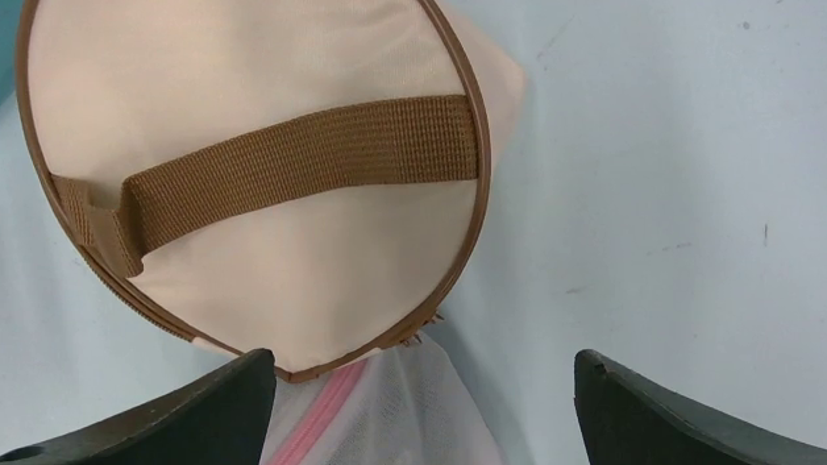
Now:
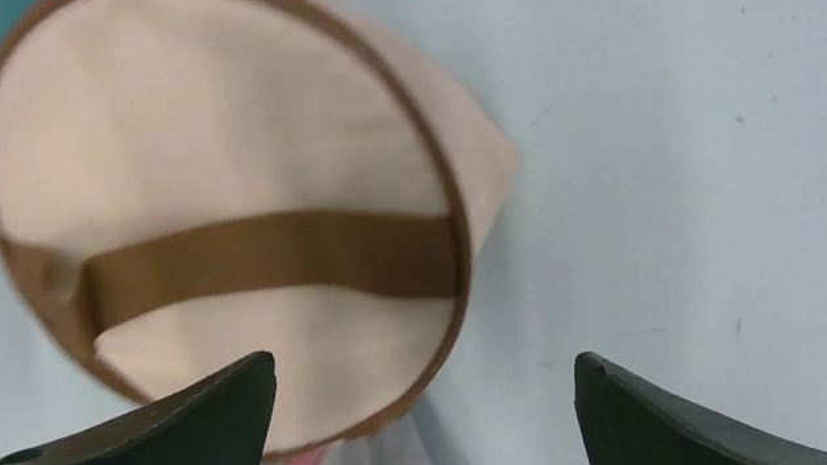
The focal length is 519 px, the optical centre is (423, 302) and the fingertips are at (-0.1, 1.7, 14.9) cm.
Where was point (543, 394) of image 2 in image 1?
[574, 321]
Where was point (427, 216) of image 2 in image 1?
[442, 96]
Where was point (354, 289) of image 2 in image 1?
[378, 186]
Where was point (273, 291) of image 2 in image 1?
[301, 200]
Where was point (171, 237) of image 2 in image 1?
[202, 154]
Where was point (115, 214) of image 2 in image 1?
[147, 137]
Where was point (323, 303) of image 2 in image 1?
[348, 206]
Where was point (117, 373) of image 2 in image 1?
[163, 309]
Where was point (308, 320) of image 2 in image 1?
[336, 227]
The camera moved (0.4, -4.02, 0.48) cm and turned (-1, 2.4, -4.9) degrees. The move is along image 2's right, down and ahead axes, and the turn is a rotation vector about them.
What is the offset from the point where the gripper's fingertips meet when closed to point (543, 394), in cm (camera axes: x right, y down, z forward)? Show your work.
In image 1: (574, 321)
Lens distortion: small
Without the rotation = (574, 321) rotated by (1, -2.4, 4.9) degrees = (549, 324)
Disparity in y = 324 - 394 = -70 px
Pixels from centre = 324 - 302 = 22 px
Depth = (focal length * move down - pixels from centre * move ahead) / disparity = (519 * (-4.02) - 22 * 0.48) / (-70) = (-2086.38 - 10.56) / (-70) = -2096.94 / (-70) = 30.0 cm
Right of the camera = (x - centre x) * depth / focal length = (543 - 423) * 30.0 / 519 = 6.9 cm
Down from the camera = (y - centre y) * depth / focal length = (394 - 302) * 30.0 / 519 = 5.3 cm
Offset = (right, down, depth) - fingertips = (6.9, 5.3, 30.0) - (-0.1, 1.7, 14.9) = (7.0, 3.6, 15.1) cm
Between the fingers? no
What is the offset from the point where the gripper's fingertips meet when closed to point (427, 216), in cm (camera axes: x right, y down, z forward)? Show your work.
In image 1: (442, 96)
Lens distortion: small
Without the rotation = (442, 96) rotated by (1, -2.4, 4.9) degrees = (438, 87)
Disparity in y = 87 - 216 = -129 px
Pixels from centre = 87 - 302 = -215 px
Depth = (focal length * move down - pixels from centre * move ahead) / disparity = (519 * (-4.02) - (-215) * 0.48) / (-129) = (-2086.38 - (-103.2)) / (-129) = -1983.18 / (-129) = 15.4 cm
Right of the camera = (x - centre x) * depth / focal length = (427 - 423) * 15.4 / 519 = 0.1 cm
Down from the camera = (y - centre y) * depth / focal length = (216 - 302) * 15.4 / 519 = -2.6 cm
Offset = (right, down, depth) - fingertips = (0.1, -2.6, 15.4) - (-0.1, 1.7, 14.9) = (0.2, -4.3, 0.5) cm
Between the fingers? no
